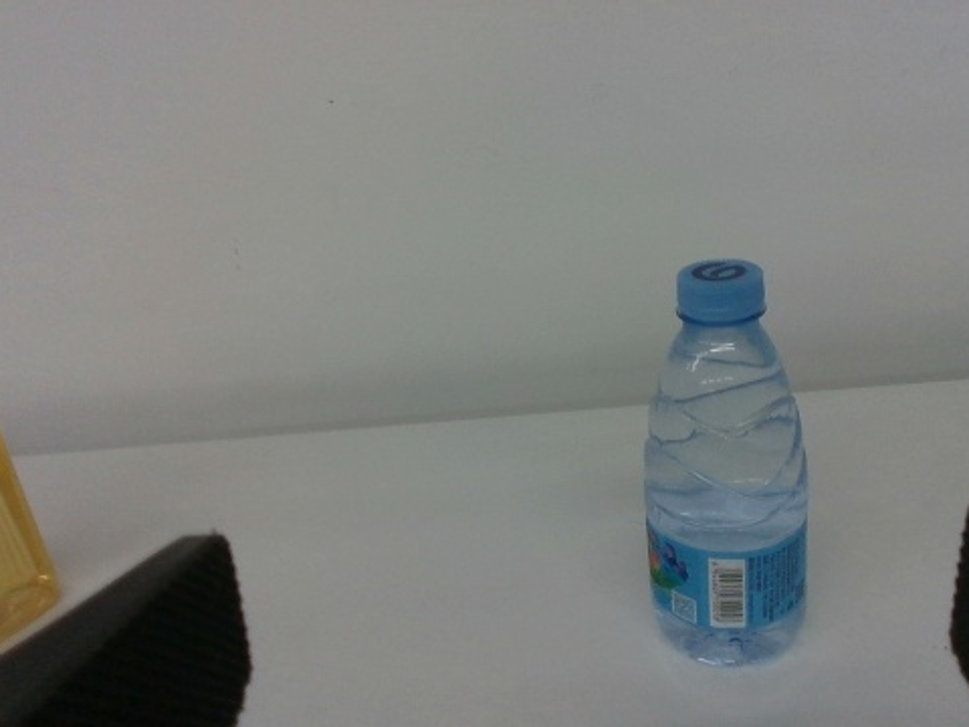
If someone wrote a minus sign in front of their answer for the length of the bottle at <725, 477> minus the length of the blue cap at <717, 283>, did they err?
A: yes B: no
A
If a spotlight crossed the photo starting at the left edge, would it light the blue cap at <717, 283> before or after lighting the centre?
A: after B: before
A
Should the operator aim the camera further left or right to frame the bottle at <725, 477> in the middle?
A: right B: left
A
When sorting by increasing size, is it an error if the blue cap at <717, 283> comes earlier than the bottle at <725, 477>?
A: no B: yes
A
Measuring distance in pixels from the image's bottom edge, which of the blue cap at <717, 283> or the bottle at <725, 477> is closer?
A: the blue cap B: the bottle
B
